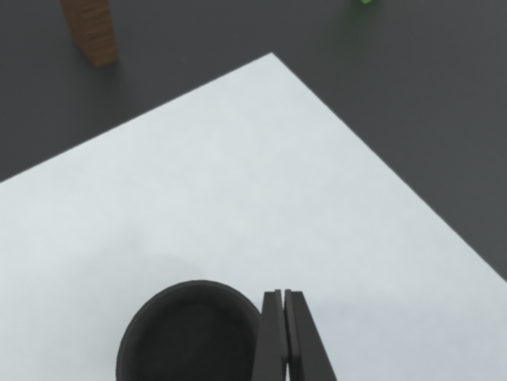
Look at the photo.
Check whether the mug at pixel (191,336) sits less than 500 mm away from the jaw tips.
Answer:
yes
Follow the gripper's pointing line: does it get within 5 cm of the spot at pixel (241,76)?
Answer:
yes
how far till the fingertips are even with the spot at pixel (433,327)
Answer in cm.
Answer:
12.4 cm
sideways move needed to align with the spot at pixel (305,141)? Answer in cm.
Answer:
5.2 cm to the right
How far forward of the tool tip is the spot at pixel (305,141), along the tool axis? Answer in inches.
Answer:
10.8 in
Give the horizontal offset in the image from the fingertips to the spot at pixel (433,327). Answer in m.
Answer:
0.154 m to the right
